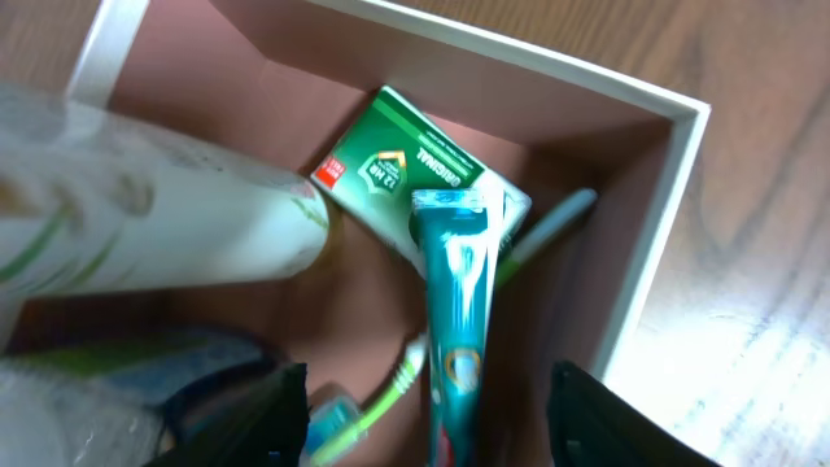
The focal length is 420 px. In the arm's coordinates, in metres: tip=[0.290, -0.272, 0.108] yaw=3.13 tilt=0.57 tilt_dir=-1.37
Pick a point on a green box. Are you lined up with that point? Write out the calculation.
Green box: at (394, 164)
Where the gripper would land: (434, 345)
Gap right in the image ≈ -0.022 m
Gap up in the image ≈ 0.077 m
Image right, in the arm's axes = (cos(yaw), sin(yaw)) = (cos(3.13), sin(3.13)) = (-1.000, 0.012)
Image up, in the arm's axes = (-sin(yaw), cos(yaw)) = (-0.012, -1.000)
Move = gap right * image right + gap up * image up = -0.022 * (-1.000, 0.012) + 0.077 * (-0.012, -1.000) = (0.021, -0.077) m
New position = tip + move = (0.290, -0.272) + (0.021, -0.077) = (0.311, -0.349) m
Length of the move = sqrt(0.021^2 + (-0.077)^2) = 0.080 m
Lined up (within 0.02 m)? 0.080 >= 0.02, so no
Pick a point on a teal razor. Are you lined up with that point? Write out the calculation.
Teal razor: at (457, 299)
Where the gripper would land: (434, 345)
Gap right in the image ≈ 0.008 m
Gap up in the image ≈ 0.017 m
Image right, in the arm's axes = (cos(yaw), sin(yaw)) = (cos(3.13), sin(3.13)) = (-1.000, 0.012)
Image up, in the arm's axes = (-sin(yaw), cos(yaw)) = (-0.012, -1.000)
Move = gap right * image right + gap up * image up = 0.008 * (-1.000, 0.012) + 0.017 * (-0.012, -1.000) = (-0.008, -0.017) m
New position = tip + move = (0.290, -0.272) + (-0.008, -0.017) = (0.282, -0.289) m
Length of the move = sqrt((-0.008)^2 + (-0.017)^2) = 0.019 m
Lined up (within 0.02 m)? 0.019 < 0.02, so yes
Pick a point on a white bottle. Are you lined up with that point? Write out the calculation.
White bottle: at (182, 222)
Where the gripper would land: (434, 345)
Gap right in the image ≈ -0.056 m
Gap up in the image ≈ 0.036 m
Image right, in the arm's axes = (cos(yaw), sin(yaw)) = (cos(3.13), sin(3.13)) = (-1.000, 0.012)
Image up, in the arm's axes = (-sin(yaw), cos(yaw)) = (-0.012, -1.000)
Move = gap right * image right + gap up * image up = -0.056 * (-1.000, 0.012) + 0.036 * (-0.012, -1.000) = (0.056, -0.037) m
New position = tip + move = (0.290, -0.272) + (0.056, -0.037) = (0.346, -0.309) m
Length of the move = sqrt(0.056^2 + (-0.037)^2) = 0.067 m
Lined up (within 0.02 m)? 0.067 >= 0.02, so no
